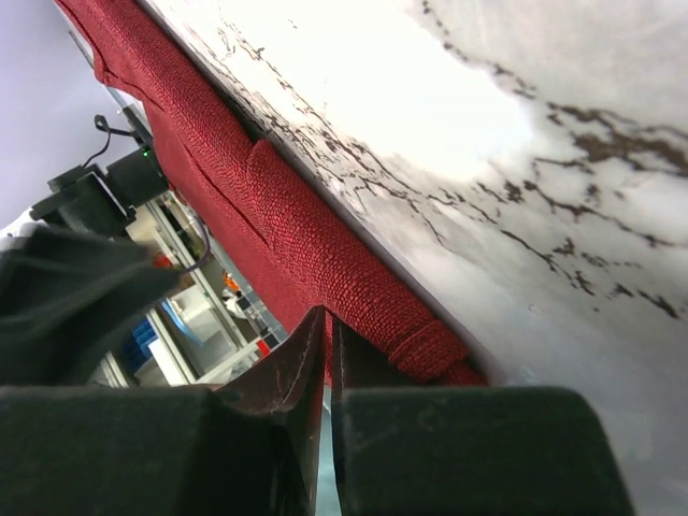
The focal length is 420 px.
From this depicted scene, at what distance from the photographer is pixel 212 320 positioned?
7.518ft

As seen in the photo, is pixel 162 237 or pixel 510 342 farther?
pixel 162 237

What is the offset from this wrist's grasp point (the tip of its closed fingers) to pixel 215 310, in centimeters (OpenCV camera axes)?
(-71.3, 25.4, 215.8)

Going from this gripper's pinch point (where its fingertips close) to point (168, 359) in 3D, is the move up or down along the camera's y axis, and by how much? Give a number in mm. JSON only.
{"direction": "down", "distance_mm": 498}

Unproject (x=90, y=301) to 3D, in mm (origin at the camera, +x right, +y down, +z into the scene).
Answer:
(-157, 25, 256)

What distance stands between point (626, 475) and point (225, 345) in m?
2.34

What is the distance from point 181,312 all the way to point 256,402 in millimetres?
2393

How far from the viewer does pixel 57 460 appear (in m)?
0.03

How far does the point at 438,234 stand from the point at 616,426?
38 mm

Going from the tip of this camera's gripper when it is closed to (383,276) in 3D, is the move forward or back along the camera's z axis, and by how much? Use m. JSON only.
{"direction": "back", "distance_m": 0.051}

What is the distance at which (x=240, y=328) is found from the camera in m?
2.28

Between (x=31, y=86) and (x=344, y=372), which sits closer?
(x=344, y=372)

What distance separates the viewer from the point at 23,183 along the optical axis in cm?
74.6

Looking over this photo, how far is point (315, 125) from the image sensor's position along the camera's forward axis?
86 millimetres

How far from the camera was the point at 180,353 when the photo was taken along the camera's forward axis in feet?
7.29

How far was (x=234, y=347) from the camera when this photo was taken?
7.332 ft

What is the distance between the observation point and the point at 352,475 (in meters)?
0.03

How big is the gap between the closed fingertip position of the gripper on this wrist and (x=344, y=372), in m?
0.06

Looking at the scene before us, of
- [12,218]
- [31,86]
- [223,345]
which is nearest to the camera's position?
[31,86]

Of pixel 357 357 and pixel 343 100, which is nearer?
pixel 343 100

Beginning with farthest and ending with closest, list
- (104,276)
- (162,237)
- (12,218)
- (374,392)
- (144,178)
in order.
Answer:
(162,237), (12,218), (144,178), (104,276), (374,392)

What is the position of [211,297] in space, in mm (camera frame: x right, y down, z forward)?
(-755, 206, 2346)

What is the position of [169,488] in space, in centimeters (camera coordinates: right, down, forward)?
(-1.3, 1.6, 3.0)

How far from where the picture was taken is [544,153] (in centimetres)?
4.3

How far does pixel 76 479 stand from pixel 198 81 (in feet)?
0.42

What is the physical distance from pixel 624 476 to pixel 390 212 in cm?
5.9

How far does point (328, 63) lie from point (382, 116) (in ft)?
0.04
